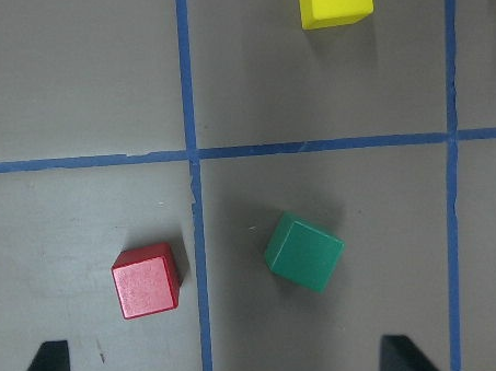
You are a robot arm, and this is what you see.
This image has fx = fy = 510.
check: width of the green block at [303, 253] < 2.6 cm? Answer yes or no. no
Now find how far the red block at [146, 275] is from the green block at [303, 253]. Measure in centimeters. 14.1 cm
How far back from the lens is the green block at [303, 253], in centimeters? 45.1 cm
